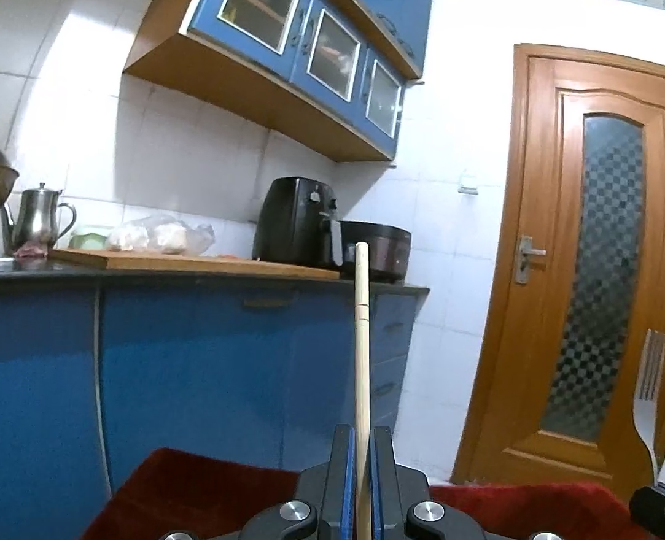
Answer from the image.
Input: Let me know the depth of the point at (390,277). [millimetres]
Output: 1401
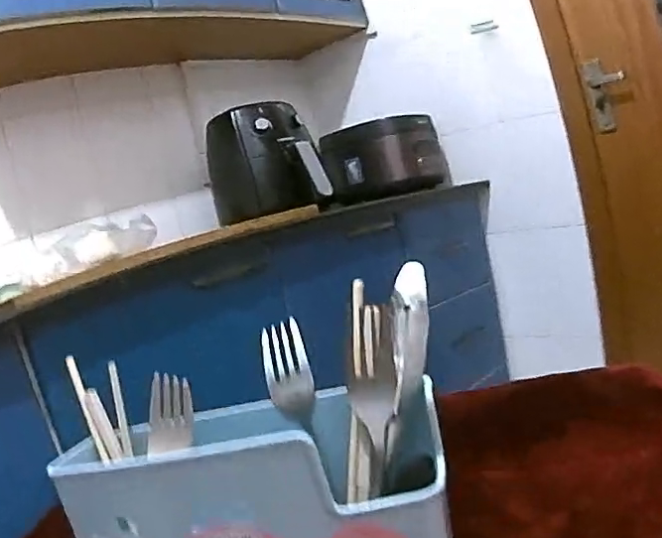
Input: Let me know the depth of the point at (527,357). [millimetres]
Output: 1657
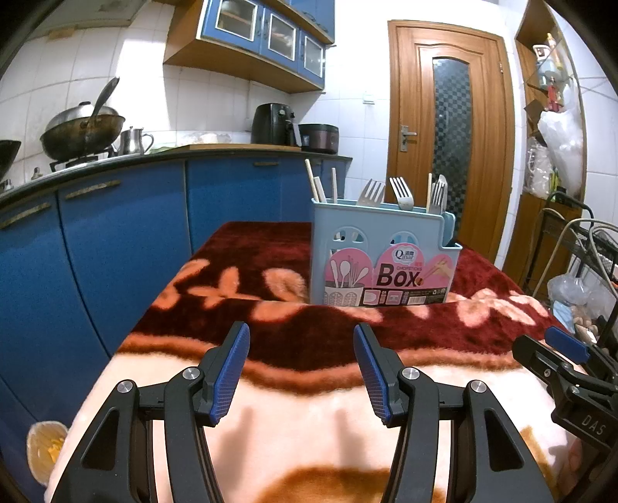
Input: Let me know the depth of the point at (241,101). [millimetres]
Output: 1206
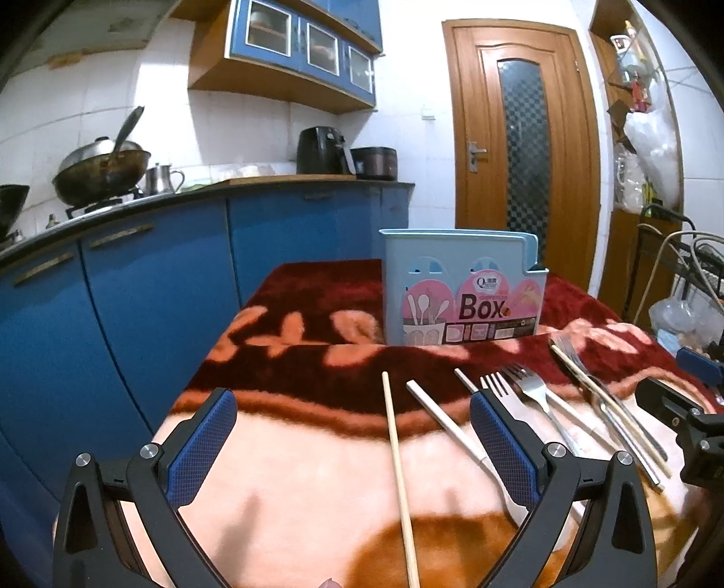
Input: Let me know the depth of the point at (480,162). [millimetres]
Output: 1300
